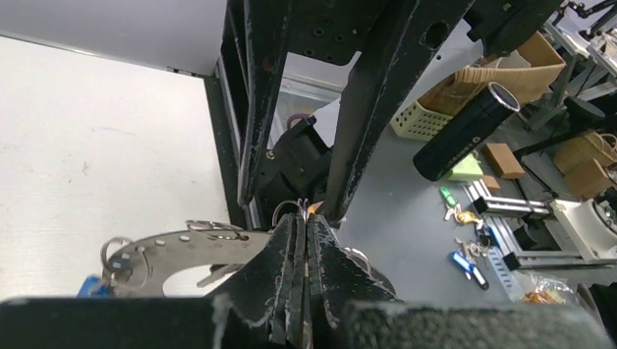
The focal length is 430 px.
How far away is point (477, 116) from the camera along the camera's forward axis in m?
0.738

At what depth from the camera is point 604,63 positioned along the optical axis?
3.087 m

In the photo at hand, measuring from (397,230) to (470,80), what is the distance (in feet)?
0.950

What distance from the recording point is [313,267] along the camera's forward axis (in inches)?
3.72

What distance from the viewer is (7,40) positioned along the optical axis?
1.791 ft

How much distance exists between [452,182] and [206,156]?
521mm

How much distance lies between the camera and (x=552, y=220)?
97.5cm

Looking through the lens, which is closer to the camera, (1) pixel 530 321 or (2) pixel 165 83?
(1) pixel 530 321

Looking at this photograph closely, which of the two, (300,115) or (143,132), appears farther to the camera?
(300,115)

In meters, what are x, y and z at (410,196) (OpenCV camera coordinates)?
(0.184, 0.039, 0.774)

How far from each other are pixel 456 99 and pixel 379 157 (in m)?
0.176

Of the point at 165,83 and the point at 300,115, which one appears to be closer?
the point at 165,83

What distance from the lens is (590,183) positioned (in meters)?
3.457

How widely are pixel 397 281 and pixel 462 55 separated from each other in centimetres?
33.7

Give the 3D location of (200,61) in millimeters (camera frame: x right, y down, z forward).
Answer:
(-184, -193, 729)

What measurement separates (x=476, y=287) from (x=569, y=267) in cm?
32.4

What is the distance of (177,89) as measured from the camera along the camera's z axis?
64.7 centimetres

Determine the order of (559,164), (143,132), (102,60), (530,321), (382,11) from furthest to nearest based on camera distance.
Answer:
(559,164), (102,60), (143,132), (382,11), (530,321)

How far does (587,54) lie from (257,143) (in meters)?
3.569

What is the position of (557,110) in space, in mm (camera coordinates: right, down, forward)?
(2012, -516, 3407)

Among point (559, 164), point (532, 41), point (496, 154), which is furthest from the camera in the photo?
point (559, 164)

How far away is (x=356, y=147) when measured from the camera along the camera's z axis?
0.162 m

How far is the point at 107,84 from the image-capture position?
0.585 metres
